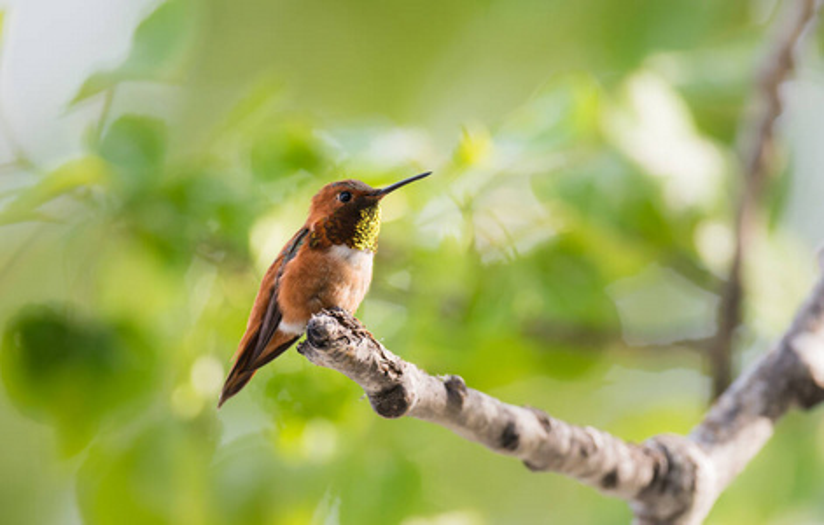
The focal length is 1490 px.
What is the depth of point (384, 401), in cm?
35.3
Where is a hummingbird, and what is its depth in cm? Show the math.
Pixel: (314, 273)
Opposite edges: (217, 406), (425, 172)
Apparent size = sqrt((425 - 217)**2 + (406 - 172)**2) = 313 px
Real size ~ 7.6 cm
Depth = focal length * real size / apparent size = 1490 * 7.6 / 313 = 36.2 cm
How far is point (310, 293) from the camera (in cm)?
35.0
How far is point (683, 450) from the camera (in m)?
0.471
